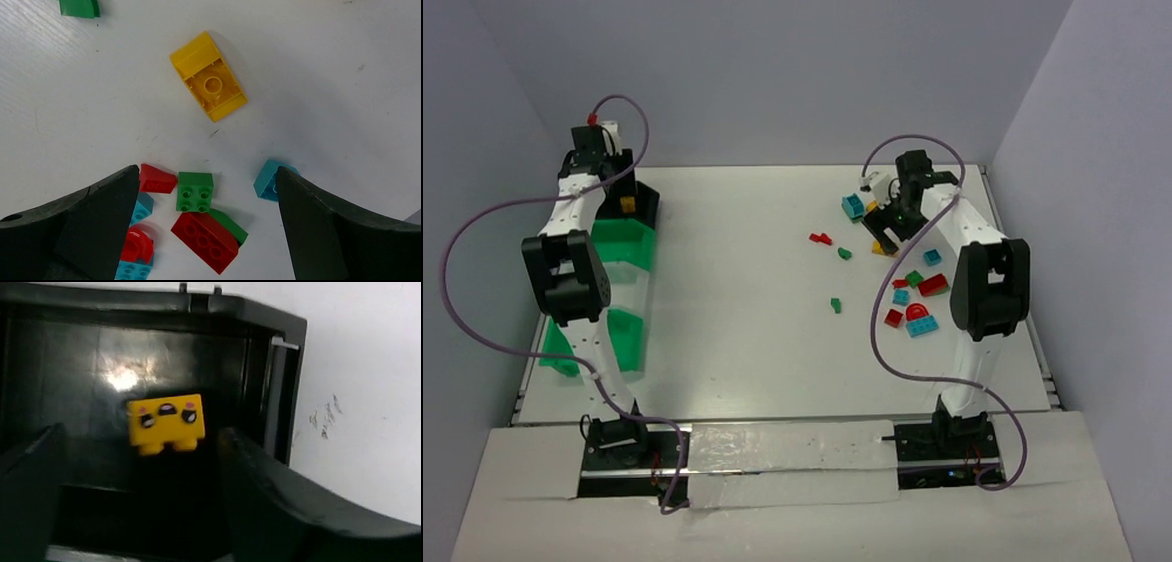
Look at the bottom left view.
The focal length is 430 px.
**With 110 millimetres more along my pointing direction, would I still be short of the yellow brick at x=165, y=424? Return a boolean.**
False

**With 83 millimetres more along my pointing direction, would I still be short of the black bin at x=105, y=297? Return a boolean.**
False

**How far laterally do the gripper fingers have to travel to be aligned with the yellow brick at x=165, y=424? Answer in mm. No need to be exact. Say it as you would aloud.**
Right: nine millimetres.

